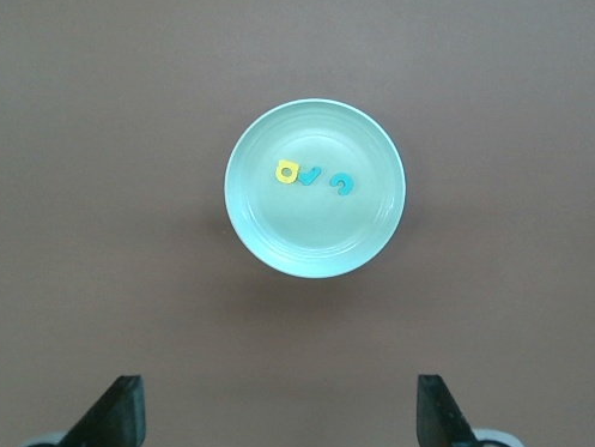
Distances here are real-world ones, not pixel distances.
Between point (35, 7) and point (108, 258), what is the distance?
0.944ft

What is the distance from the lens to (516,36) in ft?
1.593

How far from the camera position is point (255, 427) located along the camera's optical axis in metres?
0.598

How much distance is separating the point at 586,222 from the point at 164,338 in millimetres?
520

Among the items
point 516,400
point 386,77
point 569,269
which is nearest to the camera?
point 386,77

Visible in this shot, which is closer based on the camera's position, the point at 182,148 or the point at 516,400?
the point at 182,148

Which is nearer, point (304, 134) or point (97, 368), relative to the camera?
point (304, 134)

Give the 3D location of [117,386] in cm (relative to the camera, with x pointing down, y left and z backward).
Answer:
(5.0, 5.5, -14.4)

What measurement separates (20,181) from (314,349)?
398mm

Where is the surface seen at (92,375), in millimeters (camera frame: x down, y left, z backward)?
(191, 257, -592)

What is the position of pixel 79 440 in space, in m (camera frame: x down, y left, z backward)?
(0.054, 0.054, -0.118)

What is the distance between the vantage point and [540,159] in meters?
0.511

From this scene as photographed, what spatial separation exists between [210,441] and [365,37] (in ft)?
1.731

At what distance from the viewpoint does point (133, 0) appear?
49.6 cm

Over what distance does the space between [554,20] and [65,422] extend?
2.478 feet

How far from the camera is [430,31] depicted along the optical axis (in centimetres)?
48.9

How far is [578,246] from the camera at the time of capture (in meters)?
0.530

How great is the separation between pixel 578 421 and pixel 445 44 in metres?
0.491

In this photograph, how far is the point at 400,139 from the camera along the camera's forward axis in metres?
0.514

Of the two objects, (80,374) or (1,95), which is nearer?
(1,95)

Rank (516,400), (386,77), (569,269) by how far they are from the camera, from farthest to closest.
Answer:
(516,400) > (569,269) > (386,77)

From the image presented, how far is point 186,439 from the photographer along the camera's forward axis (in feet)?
1.988

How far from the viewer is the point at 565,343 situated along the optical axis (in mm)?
556
